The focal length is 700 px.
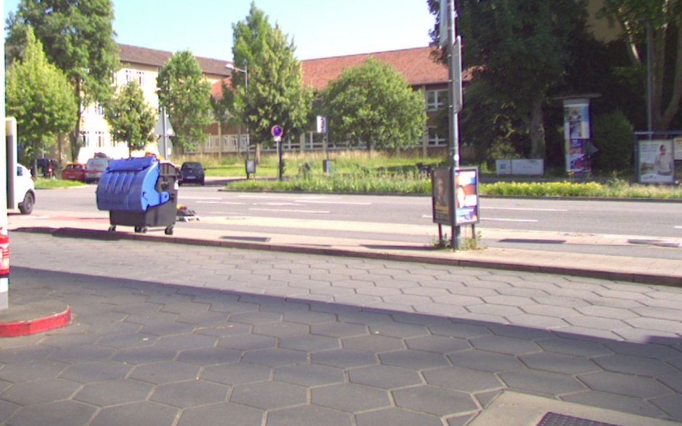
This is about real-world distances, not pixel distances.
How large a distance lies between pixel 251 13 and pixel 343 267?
5460cm

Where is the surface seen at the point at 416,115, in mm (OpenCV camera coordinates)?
(5981, -7874, 59373)

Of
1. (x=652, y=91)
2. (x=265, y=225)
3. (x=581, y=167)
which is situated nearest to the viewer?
(x=265, y=225)

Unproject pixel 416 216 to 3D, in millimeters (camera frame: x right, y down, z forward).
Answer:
(2116, 58, 21358)

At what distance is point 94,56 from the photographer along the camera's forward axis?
64.3 metres

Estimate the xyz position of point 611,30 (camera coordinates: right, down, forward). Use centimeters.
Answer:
(1630, -1103, 4583)

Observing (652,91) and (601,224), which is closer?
(601,224)

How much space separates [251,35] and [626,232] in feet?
159

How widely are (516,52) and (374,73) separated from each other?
22472 millimetres

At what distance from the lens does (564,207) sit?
23.1 metres

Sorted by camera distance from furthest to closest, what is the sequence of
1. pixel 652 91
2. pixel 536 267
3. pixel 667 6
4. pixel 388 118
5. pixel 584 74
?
pixel 388 118, pixel 584 74, pixel 652 91, pixel 667 6, pixel 536 267

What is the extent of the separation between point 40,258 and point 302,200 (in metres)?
17.2

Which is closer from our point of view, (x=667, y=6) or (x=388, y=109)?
(x=667, y=6)

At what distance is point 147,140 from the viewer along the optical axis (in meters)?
45.1

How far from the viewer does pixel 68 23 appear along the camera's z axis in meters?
61.2

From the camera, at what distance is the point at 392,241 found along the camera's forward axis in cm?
1374

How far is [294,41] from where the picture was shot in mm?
39127

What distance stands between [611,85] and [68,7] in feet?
166

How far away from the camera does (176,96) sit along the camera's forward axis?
68321 mm

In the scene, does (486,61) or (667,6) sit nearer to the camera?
(667,6)

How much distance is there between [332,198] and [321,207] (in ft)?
9.72

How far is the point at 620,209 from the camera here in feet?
73.5

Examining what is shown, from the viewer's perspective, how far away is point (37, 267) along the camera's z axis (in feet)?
32.1
